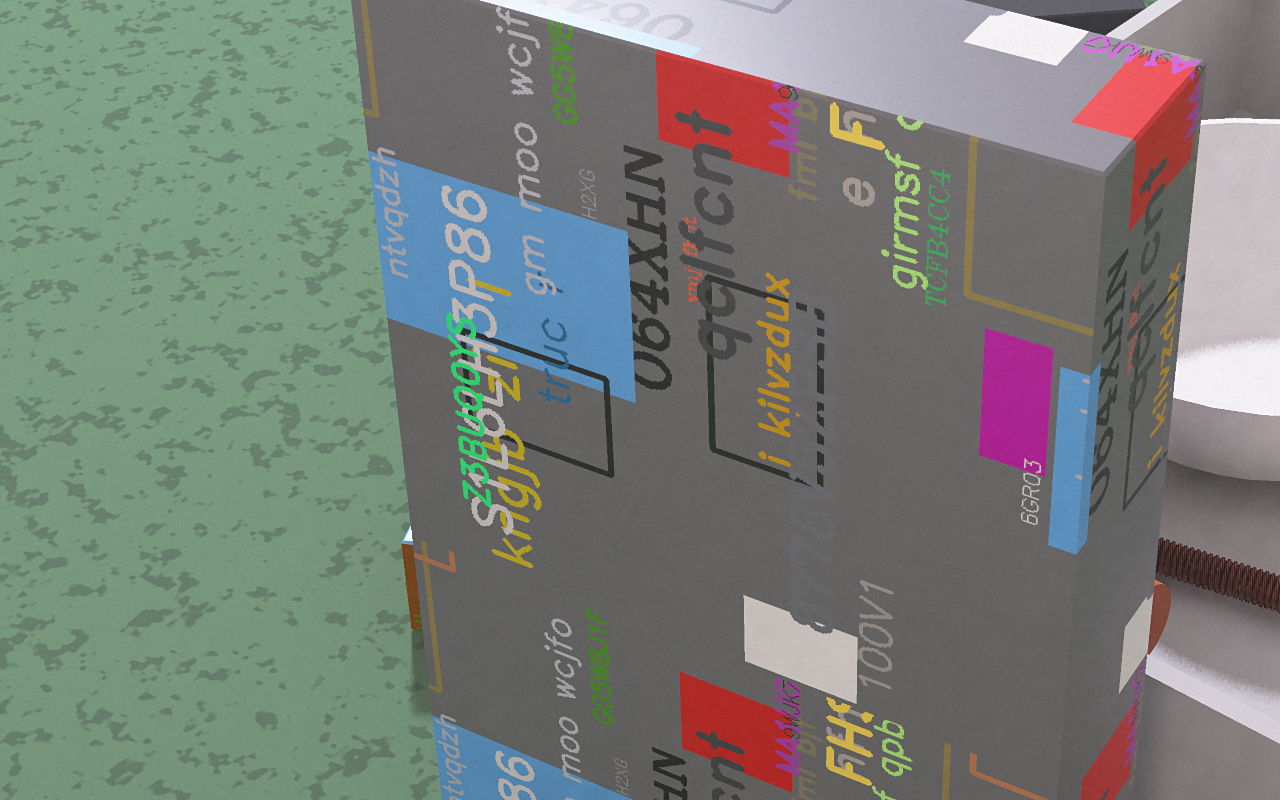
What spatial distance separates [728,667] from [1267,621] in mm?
244

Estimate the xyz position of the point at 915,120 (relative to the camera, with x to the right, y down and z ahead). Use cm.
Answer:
(5.6, -5.7, 55.6)

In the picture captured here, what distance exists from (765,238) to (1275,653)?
0.317 meters

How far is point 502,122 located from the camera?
619 mm

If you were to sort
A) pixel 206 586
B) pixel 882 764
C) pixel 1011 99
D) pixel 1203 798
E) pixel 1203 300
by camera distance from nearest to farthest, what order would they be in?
pixel 1011 99
pixel 882 764
pixel 1203 798
pixel 206 586
pixel 1203 300

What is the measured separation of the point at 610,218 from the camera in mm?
617

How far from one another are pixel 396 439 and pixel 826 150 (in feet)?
1.314

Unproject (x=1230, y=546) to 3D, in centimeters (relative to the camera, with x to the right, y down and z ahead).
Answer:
(19.2, 4.8, 88.0)

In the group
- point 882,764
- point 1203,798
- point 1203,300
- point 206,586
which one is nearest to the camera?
point 882,764

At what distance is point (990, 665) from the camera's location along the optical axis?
629 millimetres

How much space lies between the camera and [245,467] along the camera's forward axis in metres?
0.937

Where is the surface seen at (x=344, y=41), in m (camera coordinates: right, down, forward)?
(-0.128, -0.155, 1.175)

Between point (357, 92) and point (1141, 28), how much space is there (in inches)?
13.09

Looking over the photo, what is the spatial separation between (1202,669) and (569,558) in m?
0.243

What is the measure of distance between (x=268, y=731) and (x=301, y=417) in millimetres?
160

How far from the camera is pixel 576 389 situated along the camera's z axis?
65.5 centimetres

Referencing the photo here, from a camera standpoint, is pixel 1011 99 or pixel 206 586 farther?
pixel 206 586

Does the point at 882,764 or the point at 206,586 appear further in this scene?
the point at 206,586

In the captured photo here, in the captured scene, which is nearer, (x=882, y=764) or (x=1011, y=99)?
(x=1011, y=99)

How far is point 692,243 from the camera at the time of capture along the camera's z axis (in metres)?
0.608

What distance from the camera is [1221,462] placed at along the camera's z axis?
0.867 metres

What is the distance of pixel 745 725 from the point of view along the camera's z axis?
2.258ft

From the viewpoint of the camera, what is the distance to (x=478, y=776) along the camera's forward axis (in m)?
0.764
